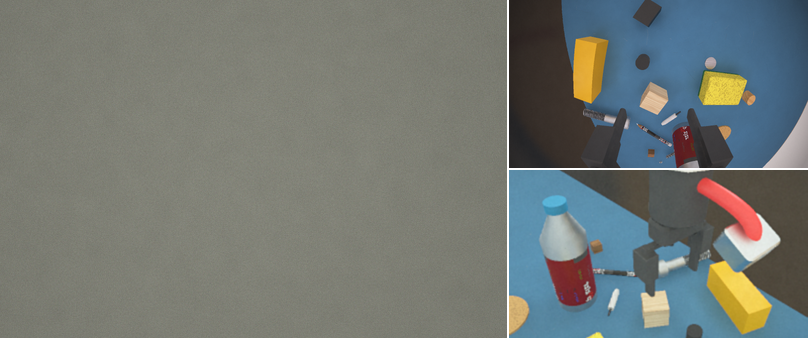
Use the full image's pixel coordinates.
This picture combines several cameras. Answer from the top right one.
Before approaching the pencil, the arm must first move 7 mm to the left and 160 mm down.
Before approaching the coin at (710, 63), the arm must first move 105 mm to the right and 26 mm up.
Before approaching the cap at (642, 61), the arm must first move 23 mm to the left and 32 mm up.
